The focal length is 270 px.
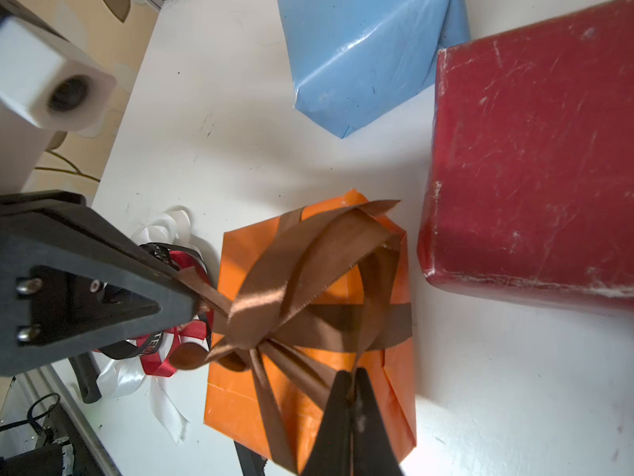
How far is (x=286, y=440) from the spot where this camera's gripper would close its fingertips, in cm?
5.8

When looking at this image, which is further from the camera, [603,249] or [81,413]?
[81,413]

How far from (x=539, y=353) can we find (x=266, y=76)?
0.398 meters

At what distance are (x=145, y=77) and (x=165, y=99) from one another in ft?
0.396

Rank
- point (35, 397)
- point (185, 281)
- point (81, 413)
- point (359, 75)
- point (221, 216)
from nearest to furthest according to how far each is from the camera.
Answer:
point (185, 281) → point (359, 75) → point (221, 216) → point (81, 413) → point (35, 397)

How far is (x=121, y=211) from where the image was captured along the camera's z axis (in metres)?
0.508

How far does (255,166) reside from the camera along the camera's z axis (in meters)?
0.338

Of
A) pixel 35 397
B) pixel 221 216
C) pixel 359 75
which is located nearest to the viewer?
pixel 359 75

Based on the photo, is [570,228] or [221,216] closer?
[570,228]

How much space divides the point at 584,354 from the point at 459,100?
0.161 meters

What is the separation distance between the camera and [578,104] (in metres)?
0.109

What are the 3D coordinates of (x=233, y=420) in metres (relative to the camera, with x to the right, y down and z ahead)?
(-0.050, 0.106, 0.175)

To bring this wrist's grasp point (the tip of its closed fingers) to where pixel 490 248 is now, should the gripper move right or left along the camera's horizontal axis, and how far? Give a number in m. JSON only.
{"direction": "right", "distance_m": 0.071}

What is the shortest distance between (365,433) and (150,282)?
12.1cm

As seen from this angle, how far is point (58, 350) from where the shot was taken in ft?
0.455

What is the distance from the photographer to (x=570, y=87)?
0.366ft

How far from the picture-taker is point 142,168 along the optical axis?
49.9 cm

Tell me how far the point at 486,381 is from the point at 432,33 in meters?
0.233

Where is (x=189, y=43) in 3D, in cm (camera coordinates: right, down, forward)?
(-22.1, -32.1, 49.6)

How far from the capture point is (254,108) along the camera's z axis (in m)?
0.362

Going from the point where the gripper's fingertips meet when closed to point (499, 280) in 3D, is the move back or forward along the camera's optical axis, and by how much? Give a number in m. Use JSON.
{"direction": "forward", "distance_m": 0.019}

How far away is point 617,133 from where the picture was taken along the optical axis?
10.0 centimetres

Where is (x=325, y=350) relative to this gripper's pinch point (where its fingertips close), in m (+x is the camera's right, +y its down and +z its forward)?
(-0.008, -0.006, 0.016)

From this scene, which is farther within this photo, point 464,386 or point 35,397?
point 35,397

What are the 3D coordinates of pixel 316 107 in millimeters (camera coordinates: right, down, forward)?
(1, -106, 231)

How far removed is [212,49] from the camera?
1.476 ft

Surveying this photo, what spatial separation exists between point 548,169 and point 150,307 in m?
0.207
